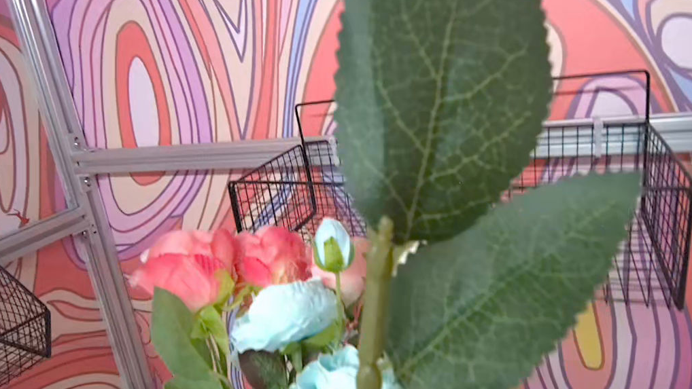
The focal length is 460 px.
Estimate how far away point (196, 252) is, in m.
0.326
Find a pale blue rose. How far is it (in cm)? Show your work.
Location: (295, 309)
Edge pixels: (231, 336), (333, 293)
Apparent size = sqrt((333 - 231)^2 + (336 - 293)^2) = 111 px
Actual size ≈ 6.5 cm
Depth = focal length * actual size / apparent size = 460 * 6.5 / 111 = 26.9 cm
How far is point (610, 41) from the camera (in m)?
0.454
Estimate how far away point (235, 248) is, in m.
0.347
